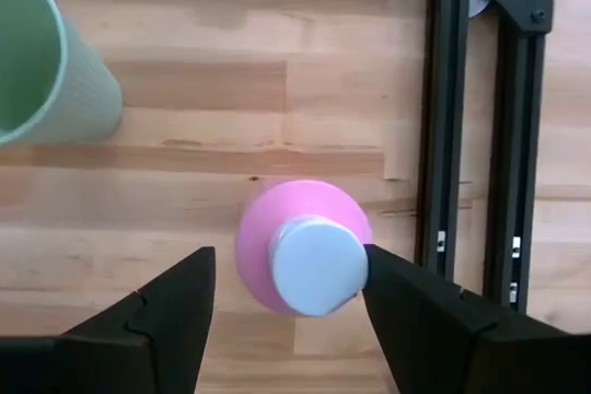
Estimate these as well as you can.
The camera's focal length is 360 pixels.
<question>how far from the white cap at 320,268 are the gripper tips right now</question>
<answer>0.016 m</answer>
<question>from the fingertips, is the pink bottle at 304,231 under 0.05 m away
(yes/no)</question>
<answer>yes</answer>
